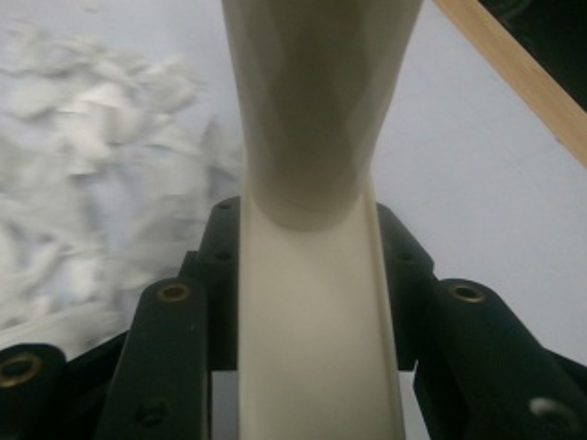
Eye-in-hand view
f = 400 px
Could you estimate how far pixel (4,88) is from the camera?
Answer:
151 mm
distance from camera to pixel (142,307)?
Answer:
67 mm
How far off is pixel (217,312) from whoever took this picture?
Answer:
78 mm
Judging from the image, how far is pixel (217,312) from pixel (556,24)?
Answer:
1878 mm
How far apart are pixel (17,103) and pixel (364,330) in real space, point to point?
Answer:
158 mm
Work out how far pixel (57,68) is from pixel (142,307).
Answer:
146 mm
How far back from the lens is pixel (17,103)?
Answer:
149 mm
